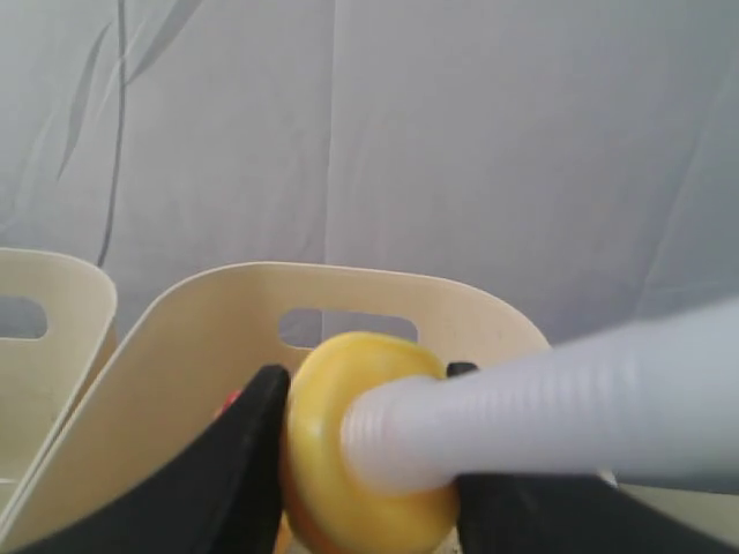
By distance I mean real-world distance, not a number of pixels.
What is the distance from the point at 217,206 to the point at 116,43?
0.130 meters

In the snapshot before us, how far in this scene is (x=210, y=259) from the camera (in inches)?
18.38

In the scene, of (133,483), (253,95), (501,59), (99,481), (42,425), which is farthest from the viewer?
(253,95)

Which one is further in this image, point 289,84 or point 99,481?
point 289,84

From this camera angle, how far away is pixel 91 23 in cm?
38.4

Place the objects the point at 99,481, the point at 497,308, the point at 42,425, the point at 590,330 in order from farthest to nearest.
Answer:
the point at 590,330
the point at 42,425
the point at 497,308
the point at 99,481

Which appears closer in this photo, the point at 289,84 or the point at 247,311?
the point at 247,311

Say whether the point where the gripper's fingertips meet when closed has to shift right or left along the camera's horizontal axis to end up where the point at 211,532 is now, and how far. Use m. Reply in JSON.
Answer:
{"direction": "left", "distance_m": 0.017}

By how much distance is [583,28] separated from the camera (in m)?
0.353

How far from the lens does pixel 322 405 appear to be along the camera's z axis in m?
0.093

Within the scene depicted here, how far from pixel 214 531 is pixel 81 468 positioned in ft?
0.477

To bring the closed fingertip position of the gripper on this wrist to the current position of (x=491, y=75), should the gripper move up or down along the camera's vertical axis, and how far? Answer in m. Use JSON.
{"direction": "up", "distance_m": 0.148}

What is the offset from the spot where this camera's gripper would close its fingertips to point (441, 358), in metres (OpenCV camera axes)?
(0.041, 0.025, 0.191)

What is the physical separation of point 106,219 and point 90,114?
3.36 inches

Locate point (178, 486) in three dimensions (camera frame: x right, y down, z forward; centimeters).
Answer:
(-2.4, 3.0, 7.4)

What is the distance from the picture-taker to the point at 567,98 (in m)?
0.374

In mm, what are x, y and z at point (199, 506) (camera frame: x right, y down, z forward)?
(-20, 30, 69)

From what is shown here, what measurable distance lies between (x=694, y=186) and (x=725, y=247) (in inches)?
2.25

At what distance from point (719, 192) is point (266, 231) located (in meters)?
0.327

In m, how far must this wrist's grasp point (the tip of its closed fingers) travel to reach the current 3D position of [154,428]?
0.148

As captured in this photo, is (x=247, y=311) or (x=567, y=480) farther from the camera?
(x=247, y=311)

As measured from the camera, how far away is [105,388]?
8.11 inches

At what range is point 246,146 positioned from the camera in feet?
1.359

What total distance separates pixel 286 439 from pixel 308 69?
32.4 centimetres

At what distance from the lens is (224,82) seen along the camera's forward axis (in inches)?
15.48

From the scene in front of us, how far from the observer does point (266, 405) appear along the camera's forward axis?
0.097 meters

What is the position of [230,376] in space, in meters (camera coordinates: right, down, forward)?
(-0.072, 0.064, 0.298)
